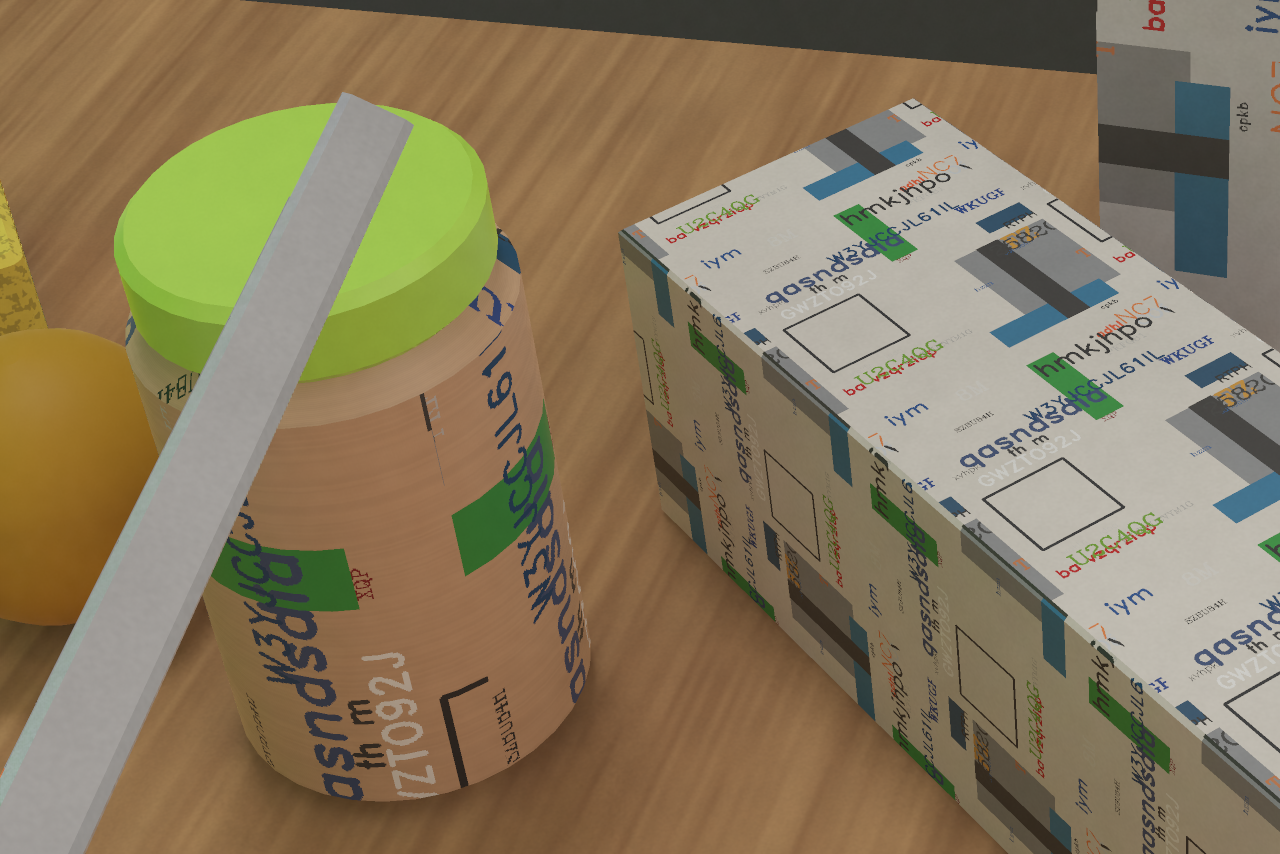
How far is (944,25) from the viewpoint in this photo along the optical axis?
1.042 m

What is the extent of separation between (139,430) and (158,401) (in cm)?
7.2

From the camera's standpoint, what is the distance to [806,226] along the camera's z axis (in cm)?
47.4

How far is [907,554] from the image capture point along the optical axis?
42.9 cm

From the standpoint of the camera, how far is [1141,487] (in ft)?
1.344

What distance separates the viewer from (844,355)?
44.4 cm

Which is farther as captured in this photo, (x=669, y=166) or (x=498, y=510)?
(x=669, y=166)

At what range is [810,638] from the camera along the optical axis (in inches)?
18.99

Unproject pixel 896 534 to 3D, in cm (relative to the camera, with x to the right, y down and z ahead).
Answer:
(4.1, 1.7, 43.0)

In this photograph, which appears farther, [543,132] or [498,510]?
[543,132]

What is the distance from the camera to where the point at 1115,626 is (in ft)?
1.270

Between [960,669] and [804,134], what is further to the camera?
[804,134]

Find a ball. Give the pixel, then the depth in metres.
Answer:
[65,467], 0.483 metres

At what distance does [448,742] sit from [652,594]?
64mm

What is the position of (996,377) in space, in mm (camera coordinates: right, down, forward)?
(58, -8, 435)

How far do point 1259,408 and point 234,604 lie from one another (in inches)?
6.70

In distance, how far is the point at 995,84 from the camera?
2.056 ft

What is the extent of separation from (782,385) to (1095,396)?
5.2cm
